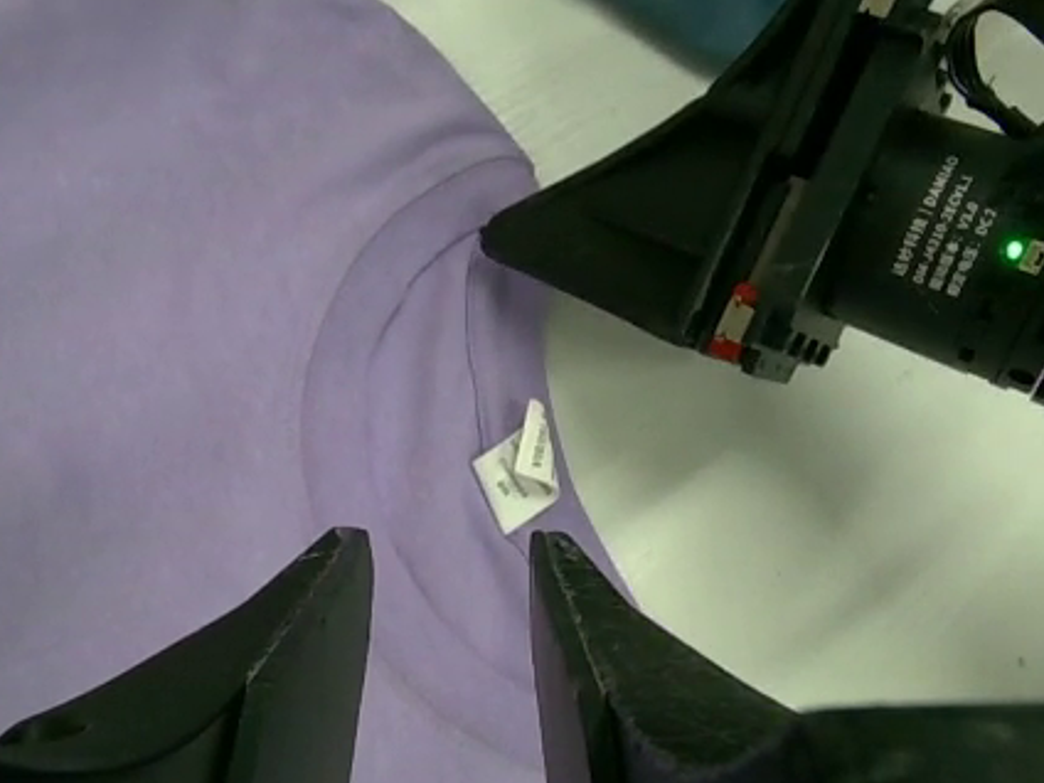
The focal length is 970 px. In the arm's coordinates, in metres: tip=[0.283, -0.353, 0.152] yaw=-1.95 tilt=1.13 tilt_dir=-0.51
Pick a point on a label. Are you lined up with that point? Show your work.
Label: pixel (515, 476)
Spot straight below the gripper: (341, 600)
Gap right in the image ≈ 0.053 m
Gap up in the image ≈ 0.039 m
Image right, in the arm's axes = (cos(yaw), sin(yaw)) = (cos(-1.95), sin(-1.95)) = (-0.370, -0.929)
Image up, in the arm's axes = (-sin(yaw), cos(yaw)) = (0.929, -0.370)
Move = gap right · image right + gap up · image up = 0.053 · (-0.370, -0.929) + 0.039 · (0.929, -0.370) = (0.017, -0.064) m
Goal = tip + move = (0.283, -0.353) + (0.017, -0.064) = (0.300, -0.417) m
Length of the move = √(0.017² + (-0.064)²) = 0.066 m
Lined up (within 0.02 m)? 0.066 ≥ 0.02, so no
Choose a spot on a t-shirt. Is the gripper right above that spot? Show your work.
T-shirt: pixel (94, 294)
Spot straight below the gripper: (341, 600)
Gap right in the image ≈ -0.073 m
Gap up in the image ≈ 0.087 m
Image right, in the arm's axes = (cos(yaw), sin(yaw)) = (cos(-1.95), sin(-1.95)) = (-0.370, -0.929)
Image up, in the arm's axes = (-sin(yaw), cos(yaw)) = (0.929, -0.370)
Move = gap right · image right + gap up · image up = -0.073 · (-0.370, -0.929) + 0.087 · (0.929, -0.370) = (0.108, 0.036) m
Goal = tip + move = (0.283, -0.353) + (0.108, 0.036) = (0.391, -0.317) m
Length of the move = √(0.108² + 0.036²) = 0.114 m
Lined up (within 0.02 m)? 0.114 ≥ 0.02, so no
